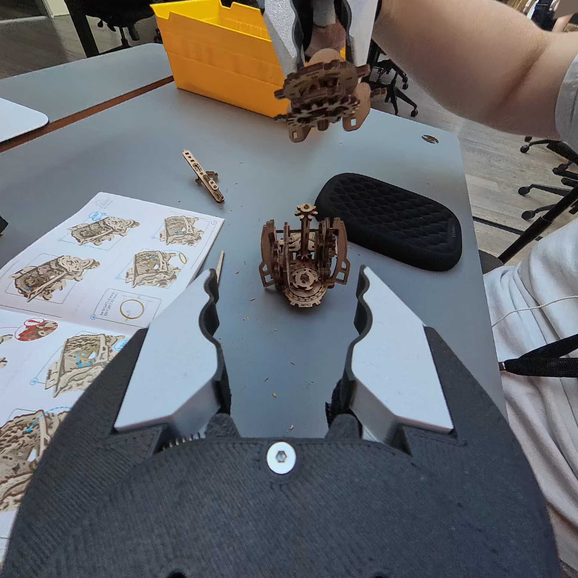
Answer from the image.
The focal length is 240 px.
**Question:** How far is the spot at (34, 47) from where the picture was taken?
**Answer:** about 2322 millimetres

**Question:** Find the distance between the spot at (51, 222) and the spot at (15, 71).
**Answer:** about 3164 millimetres

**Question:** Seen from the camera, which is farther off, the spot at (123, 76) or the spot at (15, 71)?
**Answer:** the spot at (15, 71)

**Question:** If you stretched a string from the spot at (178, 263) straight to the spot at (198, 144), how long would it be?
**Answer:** about 232 millimetres

